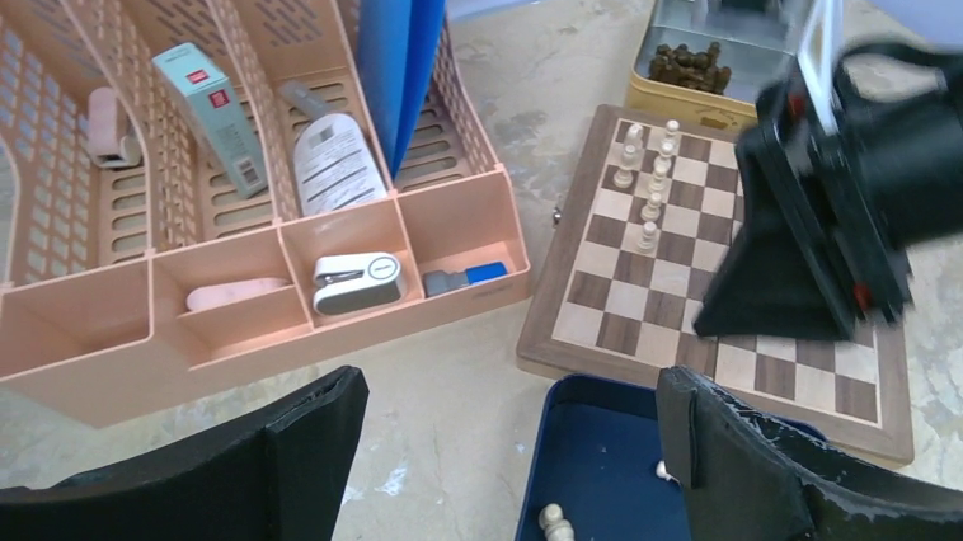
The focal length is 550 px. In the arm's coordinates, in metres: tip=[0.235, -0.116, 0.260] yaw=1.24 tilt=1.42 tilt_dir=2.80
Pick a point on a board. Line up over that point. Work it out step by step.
Board: at (619, 292)
Where the gripper would land: (516, 519)
Error right in the image ≈ 0.075 m
Error up in the image ≈ 0.173 m
Image right, in the arm's axes = (cos(yaw), sin(yaw)) = (cos(1.24), sin(1.24)) = (0.325, 0.946)
Image up, in the arm's axes = (-sin(yaw), cos(yaw)) = (-0.946, 0.325)
Move = error right × image right + error up × image up = 0.075 × (0.325, 0.946) + 0.173 × (-0.946, 0.325) = (-0.139, 0.127) m
Goal = tip + move = (0.235, -0.116) + (-0.139, 0.127) = (0.096, 0.011) m
Distance to move = √((-0.139)² + 0.127²) = 0.188 m
Already lined up (within 0.02 m)? 0.188 ≥ 0.02, so no
